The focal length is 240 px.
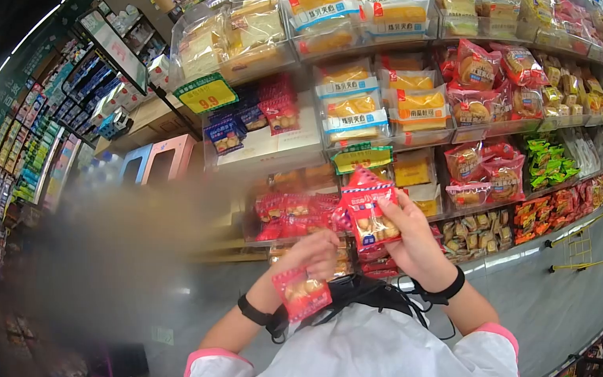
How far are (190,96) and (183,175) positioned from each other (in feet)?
0.928

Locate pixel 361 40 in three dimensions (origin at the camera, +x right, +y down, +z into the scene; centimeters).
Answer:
(12.5, -30.8, 43.0)

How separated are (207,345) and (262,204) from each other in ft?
1.570

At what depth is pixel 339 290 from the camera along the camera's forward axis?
460 millimetres

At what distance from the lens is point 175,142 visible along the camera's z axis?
743mm

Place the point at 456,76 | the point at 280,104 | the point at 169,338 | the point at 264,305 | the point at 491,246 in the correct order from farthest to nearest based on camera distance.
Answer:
the point at 169,338, the point at 491,246, the point at 280,104, the point at 456,76, the point at 264,305

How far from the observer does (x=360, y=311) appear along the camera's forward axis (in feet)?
1.389

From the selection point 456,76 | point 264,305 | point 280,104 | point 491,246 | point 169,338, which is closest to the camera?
point 264,305

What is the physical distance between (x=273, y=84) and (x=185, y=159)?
0.364 metres

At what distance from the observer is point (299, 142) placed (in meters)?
0.587

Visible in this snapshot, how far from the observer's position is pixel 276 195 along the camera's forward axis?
29.43 inches

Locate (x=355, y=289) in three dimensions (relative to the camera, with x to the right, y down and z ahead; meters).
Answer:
(0.107, 0.201, 0.448)

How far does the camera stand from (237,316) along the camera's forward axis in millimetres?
342

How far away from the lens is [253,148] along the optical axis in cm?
61.7

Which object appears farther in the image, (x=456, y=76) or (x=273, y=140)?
(x=273, y=140)

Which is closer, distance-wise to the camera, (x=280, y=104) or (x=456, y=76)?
(x=456, y=76)

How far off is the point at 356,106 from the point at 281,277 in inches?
14.38

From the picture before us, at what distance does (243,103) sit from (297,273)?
1.519ft

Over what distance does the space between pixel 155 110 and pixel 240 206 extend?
470 mm

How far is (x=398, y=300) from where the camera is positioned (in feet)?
1.432

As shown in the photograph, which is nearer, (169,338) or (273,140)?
(273,140)

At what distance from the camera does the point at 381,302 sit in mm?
403

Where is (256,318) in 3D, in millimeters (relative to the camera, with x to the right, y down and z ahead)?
(-74, 212, 353)
